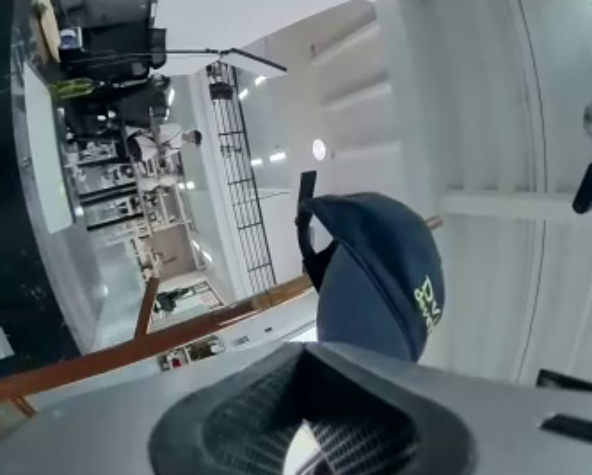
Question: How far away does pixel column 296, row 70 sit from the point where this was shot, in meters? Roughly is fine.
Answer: 6.1 metres

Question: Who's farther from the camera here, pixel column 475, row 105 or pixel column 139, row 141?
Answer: Pixel column 139, row 141

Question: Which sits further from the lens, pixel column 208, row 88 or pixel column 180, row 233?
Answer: Pixel column 180, row 233

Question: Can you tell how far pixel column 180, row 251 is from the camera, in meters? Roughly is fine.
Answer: 7.7 metres

